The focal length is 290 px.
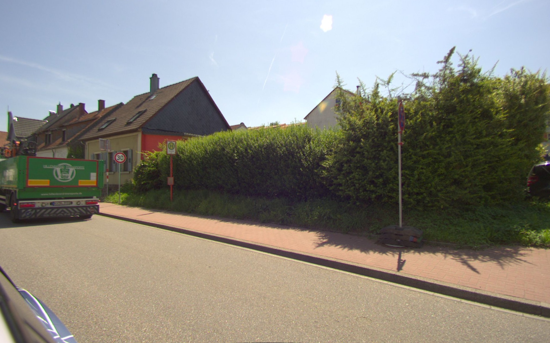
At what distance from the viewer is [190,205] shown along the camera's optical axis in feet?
37.2

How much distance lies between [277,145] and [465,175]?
208 inches

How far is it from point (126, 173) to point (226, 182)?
42.6 ft

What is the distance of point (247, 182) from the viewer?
34.0 ft

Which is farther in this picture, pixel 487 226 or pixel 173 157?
pixel 173 157

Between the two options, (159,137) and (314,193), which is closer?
(314,193)

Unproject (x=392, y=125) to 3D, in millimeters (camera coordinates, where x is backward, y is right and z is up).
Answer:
(-6919, 2933, 1052)

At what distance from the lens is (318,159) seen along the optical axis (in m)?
8.46

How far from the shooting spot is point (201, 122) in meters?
23.9

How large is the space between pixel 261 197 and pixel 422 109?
567 centimetres

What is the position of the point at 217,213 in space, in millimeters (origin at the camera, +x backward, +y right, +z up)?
(-10197, -1908, -1506)

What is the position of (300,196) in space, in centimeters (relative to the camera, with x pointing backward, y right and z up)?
(-895, 93, -80)

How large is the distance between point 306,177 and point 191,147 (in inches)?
252

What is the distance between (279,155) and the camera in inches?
372

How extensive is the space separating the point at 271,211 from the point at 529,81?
7.68 metres

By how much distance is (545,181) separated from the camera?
932 centimetres

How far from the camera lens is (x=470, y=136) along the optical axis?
654cm

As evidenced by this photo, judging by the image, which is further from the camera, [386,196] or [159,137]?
[159,137]

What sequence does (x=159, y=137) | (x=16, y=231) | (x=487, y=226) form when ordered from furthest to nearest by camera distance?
(x=159, y=137)
(x=16, y=231)
(x=487, y=226)

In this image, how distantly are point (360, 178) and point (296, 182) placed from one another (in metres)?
2.16

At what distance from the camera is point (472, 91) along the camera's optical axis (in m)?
6.52

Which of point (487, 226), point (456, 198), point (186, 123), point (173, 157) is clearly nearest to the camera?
point (487, 226)

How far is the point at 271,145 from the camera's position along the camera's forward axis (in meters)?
9.65
